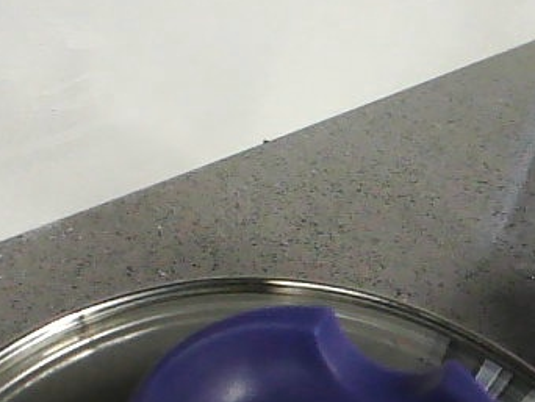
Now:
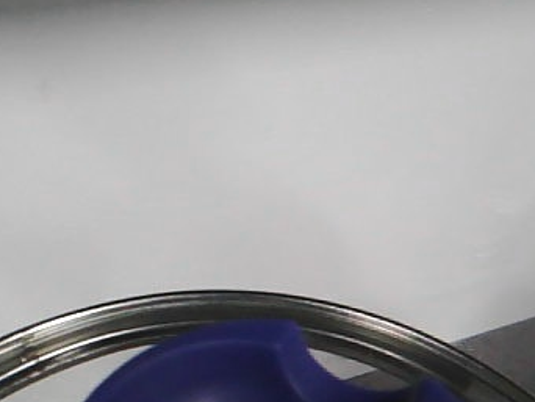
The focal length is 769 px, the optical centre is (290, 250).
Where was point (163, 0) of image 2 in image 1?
out of view
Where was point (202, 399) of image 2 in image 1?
moved
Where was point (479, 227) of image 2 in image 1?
[38, 66]
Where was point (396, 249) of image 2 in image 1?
out of view
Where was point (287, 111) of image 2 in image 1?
out of view
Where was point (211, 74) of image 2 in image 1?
out of view
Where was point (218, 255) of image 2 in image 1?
out of view
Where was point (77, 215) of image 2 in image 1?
out of view
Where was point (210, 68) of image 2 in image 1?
out of view
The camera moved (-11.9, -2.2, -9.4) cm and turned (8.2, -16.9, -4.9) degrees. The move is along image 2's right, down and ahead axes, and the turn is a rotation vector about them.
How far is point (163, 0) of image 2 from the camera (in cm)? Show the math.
Same point in image 1: out of view, so can't triangulate
Depth by eye ≈ 32.1 cm
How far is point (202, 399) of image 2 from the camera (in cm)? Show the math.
Same point in image 1: it moved, so can't triangulate
Depth by eye ≈ 10.2 cm
